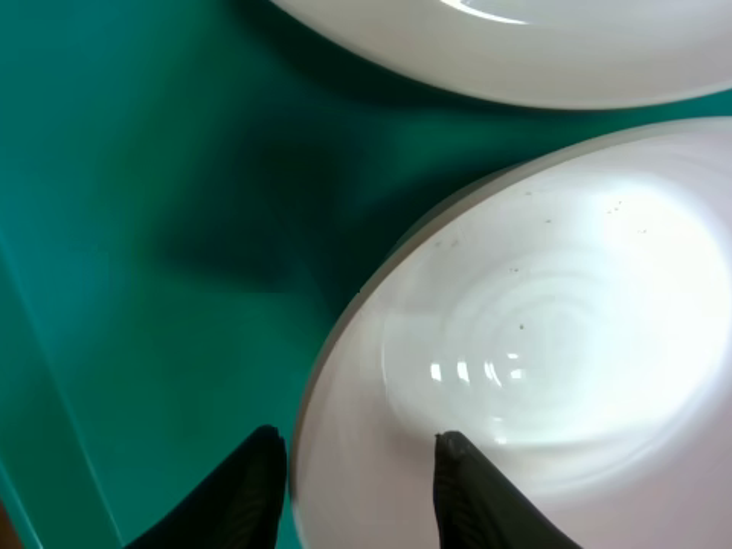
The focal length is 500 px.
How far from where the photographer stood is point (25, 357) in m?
0.125

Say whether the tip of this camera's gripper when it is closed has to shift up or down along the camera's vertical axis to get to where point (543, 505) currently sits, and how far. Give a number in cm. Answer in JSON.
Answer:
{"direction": "down", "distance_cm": 2.8}

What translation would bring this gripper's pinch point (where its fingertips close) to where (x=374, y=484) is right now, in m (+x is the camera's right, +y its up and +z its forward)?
(0.004, -0.014, 0.018)

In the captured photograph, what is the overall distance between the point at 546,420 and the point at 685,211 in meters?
0.059

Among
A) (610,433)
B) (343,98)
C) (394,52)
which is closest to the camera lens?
(394,52)

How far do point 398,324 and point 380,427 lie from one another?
0.025 m

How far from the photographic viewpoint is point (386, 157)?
0.365 feet

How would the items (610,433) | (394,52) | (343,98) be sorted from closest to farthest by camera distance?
(394,52), (343,98), (610,433)

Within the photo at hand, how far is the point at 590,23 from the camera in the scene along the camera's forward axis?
0.095 meters

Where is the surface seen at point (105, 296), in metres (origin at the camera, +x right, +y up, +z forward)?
(-0.065, -0.006, 0.123)

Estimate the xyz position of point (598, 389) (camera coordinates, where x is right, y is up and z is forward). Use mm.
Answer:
(58, -29, 123)

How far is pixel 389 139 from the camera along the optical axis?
0.360ft

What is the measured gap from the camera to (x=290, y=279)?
0.121 meters

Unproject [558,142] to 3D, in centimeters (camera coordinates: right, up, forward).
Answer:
(4.3, 2.9, 11.1)

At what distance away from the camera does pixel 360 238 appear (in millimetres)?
118

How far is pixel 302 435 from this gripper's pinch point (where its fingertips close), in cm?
1.2

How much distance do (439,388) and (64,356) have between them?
0.098 metres

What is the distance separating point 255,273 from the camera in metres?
0.121

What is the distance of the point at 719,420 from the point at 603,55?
9.2cm

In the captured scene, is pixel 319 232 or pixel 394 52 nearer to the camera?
pixel 394 52

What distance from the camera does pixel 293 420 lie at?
0.447 feet

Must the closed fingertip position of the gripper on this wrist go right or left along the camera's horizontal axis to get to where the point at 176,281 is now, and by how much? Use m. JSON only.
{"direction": "left", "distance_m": 0.045}

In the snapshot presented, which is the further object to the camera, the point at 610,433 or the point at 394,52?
the point at 610,433

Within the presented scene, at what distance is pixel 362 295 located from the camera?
0.115 metres

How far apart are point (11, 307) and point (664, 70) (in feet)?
0.502
